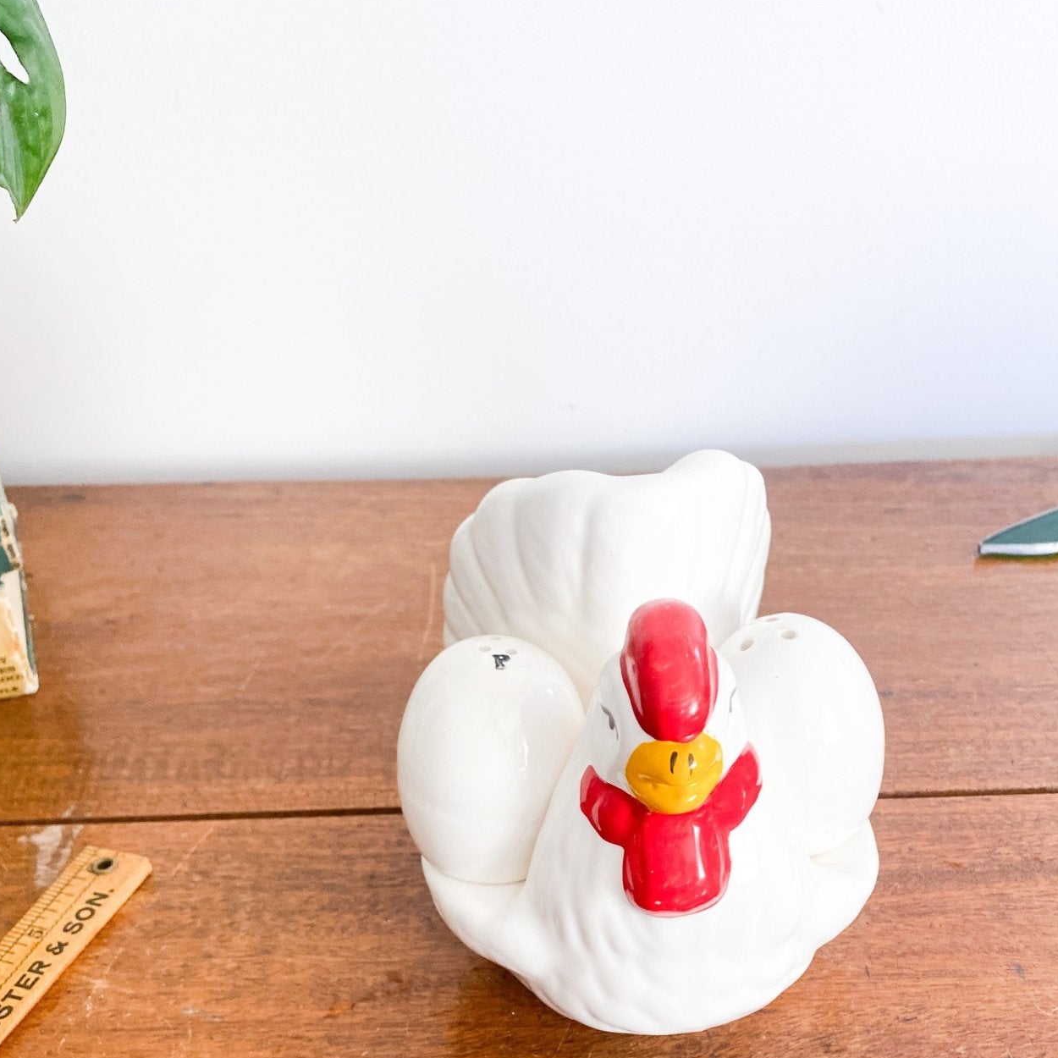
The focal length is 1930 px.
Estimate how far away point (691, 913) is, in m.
0.633
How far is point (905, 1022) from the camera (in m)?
0.730
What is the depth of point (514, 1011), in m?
0.736
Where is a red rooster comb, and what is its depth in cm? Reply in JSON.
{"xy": [669, 670], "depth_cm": 58.7}
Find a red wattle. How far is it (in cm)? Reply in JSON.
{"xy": [675, 840], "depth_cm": 61.6}
